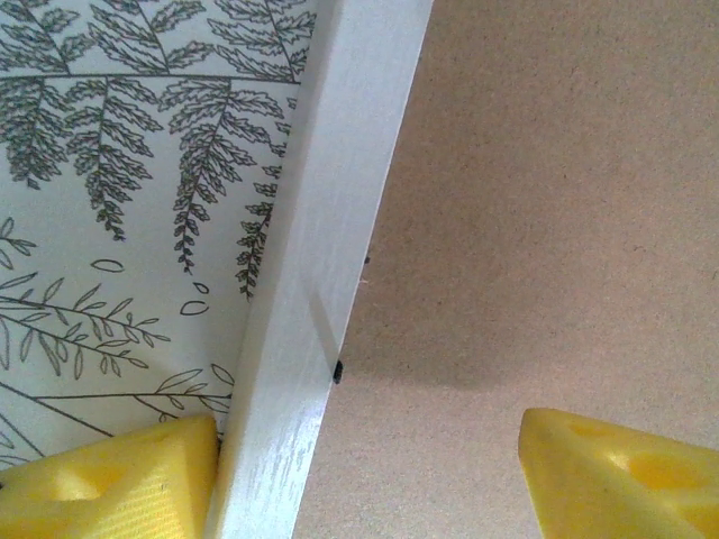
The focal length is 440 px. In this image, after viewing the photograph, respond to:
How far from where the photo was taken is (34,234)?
0.073 m

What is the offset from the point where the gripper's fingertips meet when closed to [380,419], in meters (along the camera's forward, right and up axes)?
(0.013, 0.002, -0.002)

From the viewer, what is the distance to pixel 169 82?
74mm

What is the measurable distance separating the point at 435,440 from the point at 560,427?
4.1 cm

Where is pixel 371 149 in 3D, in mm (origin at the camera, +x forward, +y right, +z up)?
(88, 2, 24)

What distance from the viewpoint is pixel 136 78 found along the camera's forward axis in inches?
2.85

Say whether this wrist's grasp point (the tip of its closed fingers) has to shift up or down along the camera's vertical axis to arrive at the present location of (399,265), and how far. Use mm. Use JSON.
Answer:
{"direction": "up", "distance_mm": 35}

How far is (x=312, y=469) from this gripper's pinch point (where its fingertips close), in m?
0.023

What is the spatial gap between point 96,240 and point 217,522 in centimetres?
6.3

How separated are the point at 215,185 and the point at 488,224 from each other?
0.060m

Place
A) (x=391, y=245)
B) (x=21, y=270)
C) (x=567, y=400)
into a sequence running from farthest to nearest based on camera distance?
(x=567, y=400) → (x=391, y=245) → (x=21, y=270)

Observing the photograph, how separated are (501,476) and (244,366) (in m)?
0.081

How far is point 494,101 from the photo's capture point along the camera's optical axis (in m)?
0.093

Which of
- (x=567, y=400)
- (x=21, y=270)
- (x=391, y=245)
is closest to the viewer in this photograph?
(x=21, y=270)

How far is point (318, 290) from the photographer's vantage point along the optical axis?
0.091 m

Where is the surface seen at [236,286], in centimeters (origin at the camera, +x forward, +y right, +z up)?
(8.7, -2.5, -0.3)

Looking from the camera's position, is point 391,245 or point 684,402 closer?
point 391,245

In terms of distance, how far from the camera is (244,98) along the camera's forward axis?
0.079 metres

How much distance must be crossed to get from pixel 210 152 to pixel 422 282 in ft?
0.172

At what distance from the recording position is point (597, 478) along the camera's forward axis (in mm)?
65

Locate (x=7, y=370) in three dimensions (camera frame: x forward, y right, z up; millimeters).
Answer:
(78, -64, -18)

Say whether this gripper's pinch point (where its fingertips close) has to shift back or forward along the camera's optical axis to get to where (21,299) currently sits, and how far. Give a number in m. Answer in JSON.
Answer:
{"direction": "back", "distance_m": 0.018}

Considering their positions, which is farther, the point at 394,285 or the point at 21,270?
the point at 394,285

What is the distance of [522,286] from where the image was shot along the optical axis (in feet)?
0.356

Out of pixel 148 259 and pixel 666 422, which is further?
pixel 666 422

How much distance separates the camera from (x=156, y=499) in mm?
68
